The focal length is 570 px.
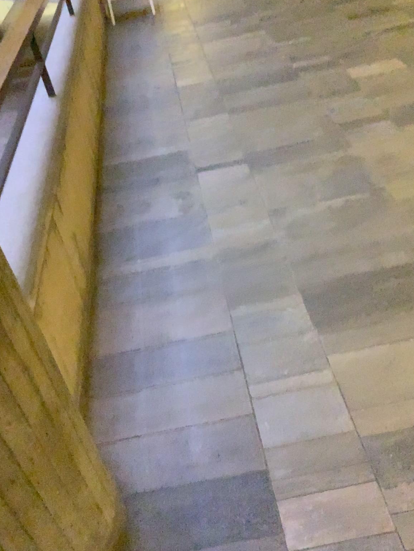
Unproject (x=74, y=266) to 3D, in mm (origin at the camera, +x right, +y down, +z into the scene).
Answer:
(-503, -32, 2156)

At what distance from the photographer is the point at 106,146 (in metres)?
3.79

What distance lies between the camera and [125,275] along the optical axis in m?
2.70

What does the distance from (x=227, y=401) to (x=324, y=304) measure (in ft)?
1.96

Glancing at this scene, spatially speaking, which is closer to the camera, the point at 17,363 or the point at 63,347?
the point at 17,363

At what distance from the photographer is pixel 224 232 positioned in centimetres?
285

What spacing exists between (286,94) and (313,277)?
6.81ft

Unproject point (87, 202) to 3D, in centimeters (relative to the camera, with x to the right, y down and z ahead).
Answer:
(-53, -32, 250)

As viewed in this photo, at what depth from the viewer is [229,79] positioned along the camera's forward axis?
177 inches

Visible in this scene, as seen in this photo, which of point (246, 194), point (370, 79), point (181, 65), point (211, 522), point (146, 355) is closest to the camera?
point (211, 522)

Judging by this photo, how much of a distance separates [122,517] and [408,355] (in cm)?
110

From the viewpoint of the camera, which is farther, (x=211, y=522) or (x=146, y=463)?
(x=146, y=463)

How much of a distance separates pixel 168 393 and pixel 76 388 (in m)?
0.33

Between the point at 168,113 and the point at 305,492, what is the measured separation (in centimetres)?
306

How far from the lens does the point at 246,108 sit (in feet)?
13.1

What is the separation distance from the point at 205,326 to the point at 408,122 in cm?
202

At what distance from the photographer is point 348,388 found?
197 centimetres

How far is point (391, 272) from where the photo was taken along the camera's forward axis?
2.40 metres

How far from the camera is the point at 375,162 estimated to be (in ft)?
10.3

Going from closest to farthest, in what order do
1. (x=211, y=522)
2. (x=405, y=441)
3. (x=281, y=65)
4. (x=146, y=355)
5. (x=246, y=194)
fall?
(x=211, y=522), (x=405, y=441), (x=146, y=355), (x=246, y=194), (x=281, y=65)

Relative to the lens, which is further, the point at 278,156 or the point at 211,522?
the point at 278,156

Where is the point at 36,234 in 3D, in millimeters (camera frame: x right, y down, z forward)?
(-666, -159, 2215)

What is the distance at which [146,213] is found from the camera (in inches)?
122
